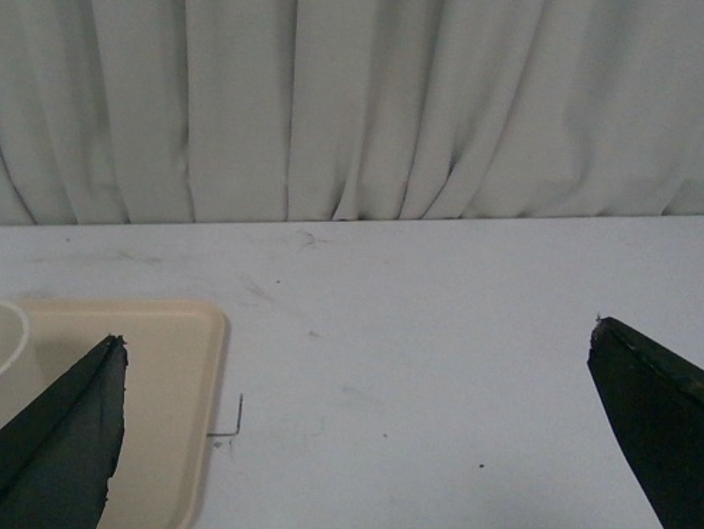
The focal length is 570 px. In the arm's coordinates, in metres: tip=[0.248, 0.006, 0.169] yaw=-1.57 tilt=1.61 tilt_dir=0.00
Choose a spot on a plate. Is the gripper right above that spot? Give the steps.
Plate: at (176, 405)
Spot straight below the gripper: below the picture
Offset right in the picture ≈ -0.095 m
Offset up in the picture ≈ 0.223 m
Picture right, in the arm's axes = (cos(yaw), sin(yaw)) = (cos(-1.57), sin(-1.57)) = (0.001, -1.000)
Picture up, in the arm's axes = (-sin(yaw), cos(yaw)) = (1.000, 0.001)
Move = offset right × picture right + offset up × picture up = -0.095 × (0.001, -1.000) + 0.223 × (1.000, 0.001) = (0.223, 0.095) m
Goal = tip + move = (0.248, 0.006) + (0.223, 0.095) = (0.471, 0.101) m
Length of the move = √(0.223² + 0.095²) = 0.242 m
Lined up (within 0.02 m)? 0.242 ≥ 0.02, so no
